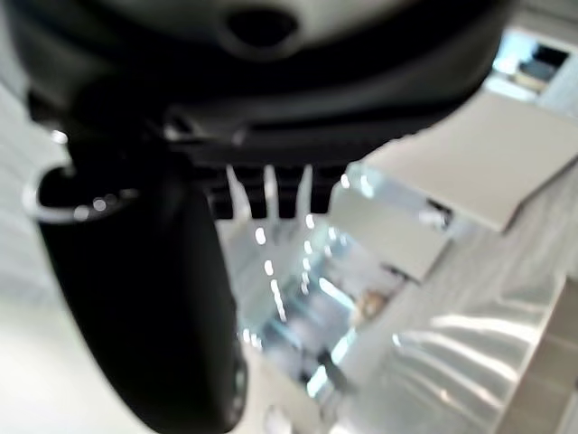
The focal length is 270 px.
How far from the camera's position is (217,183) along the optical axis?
0.347ft

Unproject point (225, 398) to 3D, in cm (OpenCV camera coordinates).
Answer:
(-1.9, 5.2, 8.4)

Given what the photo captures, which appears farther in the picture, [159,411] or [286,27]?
[159,411]

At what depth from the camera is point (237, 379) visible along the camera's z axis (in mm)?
90

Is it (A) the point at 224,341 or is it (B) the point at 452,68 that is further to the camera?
(A) the point at 224,341

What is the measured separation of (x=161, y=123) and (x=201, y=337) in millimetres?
53

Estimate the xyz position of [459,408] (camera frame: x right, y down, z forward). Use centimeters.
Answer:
(21.3, 22.3, 34.1)

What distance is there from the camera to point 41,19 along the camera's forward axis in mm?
38

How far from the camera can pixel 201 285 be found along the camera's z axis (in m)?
0.071

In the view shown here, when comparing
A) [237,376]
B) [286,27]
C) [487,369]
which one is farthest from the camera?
[487,369]

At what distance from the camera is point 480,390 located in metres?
0.331

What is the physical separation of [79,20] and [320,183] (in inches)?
3.63

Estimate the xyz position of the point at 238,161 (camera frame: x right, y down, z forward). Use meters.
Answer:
(-0.013, -0.018, 0.076)

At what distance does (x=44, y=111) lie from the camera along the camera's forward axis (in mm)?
52

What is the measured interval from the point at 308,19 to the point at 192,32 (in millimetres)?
17

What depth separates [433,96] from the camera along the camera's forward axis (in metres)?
0.051

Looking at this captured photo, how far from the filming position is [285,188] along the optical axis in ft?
0.402

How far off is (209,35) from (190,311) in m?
0.058

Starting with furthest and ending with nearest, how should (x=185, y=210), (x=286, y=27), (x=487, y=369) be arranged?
(x=487, y=369)
(x=185, y=210)
(x=286, y=27)

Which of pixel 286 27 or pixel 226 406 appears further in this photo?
pixel 226 406

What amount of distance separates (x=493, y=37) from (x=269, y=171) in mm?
79

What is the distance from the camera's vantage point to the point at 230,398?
8.6cm

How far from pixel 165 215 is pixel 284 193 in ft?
0.235
